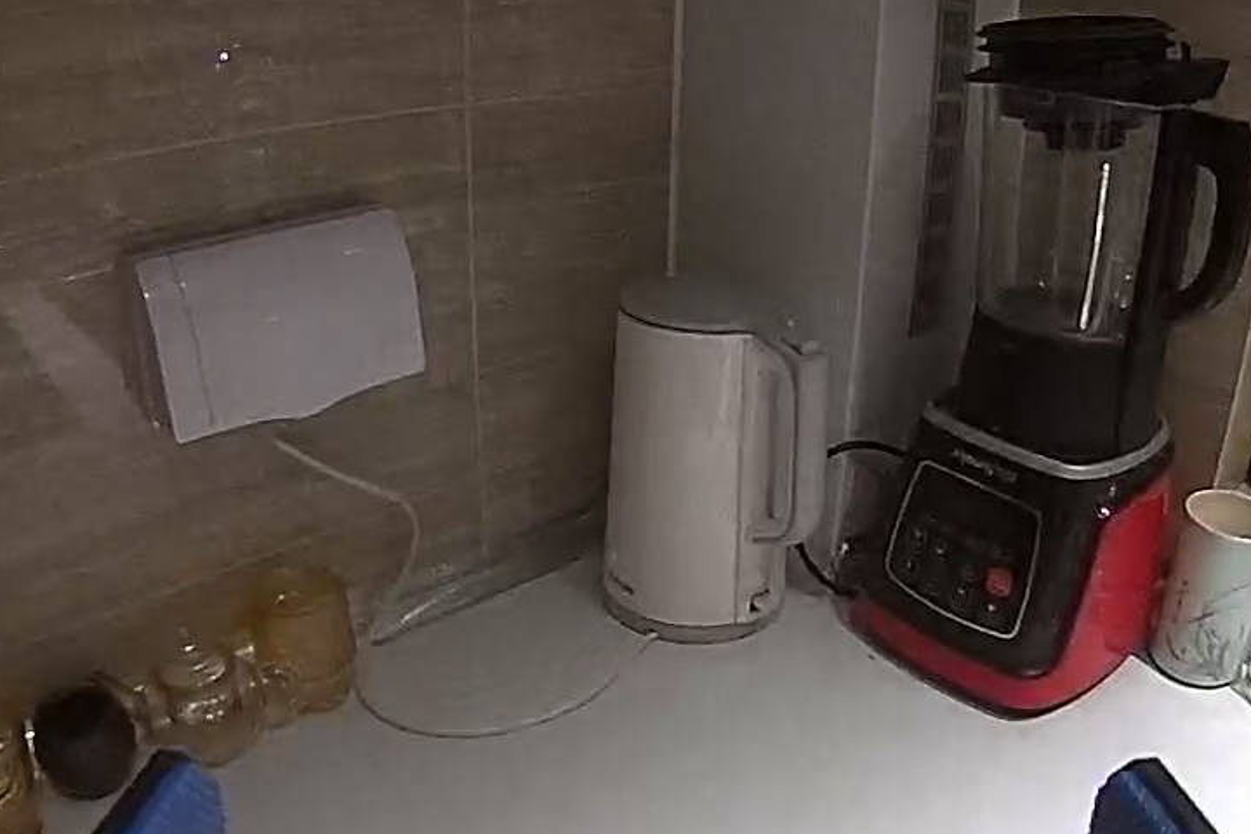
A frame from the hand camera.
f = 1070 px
Q: Could you check if the mug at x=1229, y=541 is to the left or right of the white kettle in this image?
(a) right
(b) left
A: a
Q: Toward the red appliance at x=1017, y=556, how far does the mug at x=1229, y=541 need to go in each camera direction: left/right, up/down, forward/back?
(a) right 0.169 m; down 0.009 m; forward 0.009 m
(b) left 0.169 m; down 0.009 m; forward 0.009 m
A: b
